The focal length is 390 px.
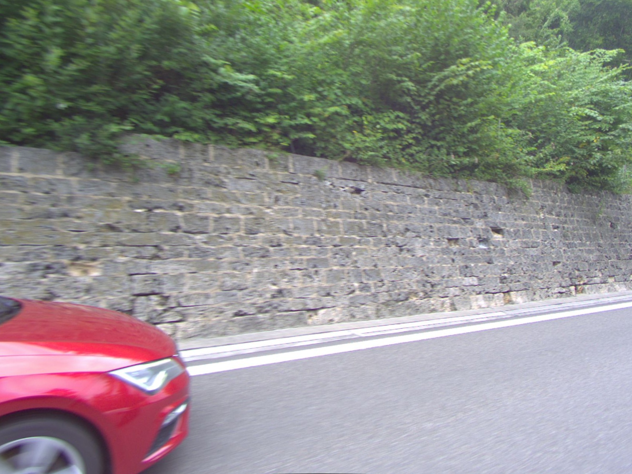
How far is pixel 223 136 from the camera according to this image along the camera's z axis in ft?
21.6

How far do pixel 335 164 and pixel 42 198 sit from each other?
4.58 metres

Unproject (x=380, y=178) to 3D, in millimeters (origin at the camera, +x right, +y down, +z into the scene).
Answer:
(1317, -1135, 7847)

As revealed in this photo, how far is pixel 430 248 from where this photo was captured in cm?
808

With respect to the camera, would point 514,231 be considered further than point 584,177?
No

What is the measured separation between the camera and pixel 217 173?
6.11 m

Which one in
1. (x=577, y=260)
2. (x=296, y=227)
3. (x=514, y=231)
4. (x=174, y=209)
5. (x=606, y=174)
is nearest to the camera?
(x=174, y=209)

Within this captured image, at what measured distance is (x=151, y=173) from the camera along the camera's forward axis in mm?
5584

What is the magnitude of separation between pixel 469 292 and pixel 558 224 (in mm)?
4581

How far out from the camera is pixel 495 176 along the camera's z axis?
9.91 m

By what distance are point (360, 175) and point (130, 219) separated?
4158 mm

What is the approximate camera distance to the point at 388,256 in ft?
24.4

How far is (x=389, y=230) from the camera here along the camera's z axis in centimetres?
768

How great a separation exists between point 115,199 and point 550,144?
31.3ft

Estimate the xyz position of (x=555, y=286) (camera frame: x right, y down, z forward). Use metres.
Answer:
(6.34, 1.26, 10.17)

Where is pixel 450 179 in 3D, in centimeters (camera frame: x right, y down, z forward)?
(313, -128, 899)

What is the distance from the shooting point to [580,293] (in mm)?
10281

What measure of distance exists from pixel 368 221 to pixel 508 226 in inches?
177

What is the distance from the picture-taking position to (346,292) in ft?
22.0

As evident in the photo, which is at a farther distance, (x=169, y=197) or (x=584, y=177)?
(x=584, y=177)

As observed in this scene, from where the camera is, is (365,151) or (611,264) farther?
(611,264)

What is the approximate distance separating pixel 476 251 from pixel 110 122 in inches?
298

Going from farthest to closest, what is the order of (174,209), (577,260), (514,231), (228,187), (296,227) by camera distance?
(577,260) > (514,231) > (296,227) > (228,187) > (174,209)
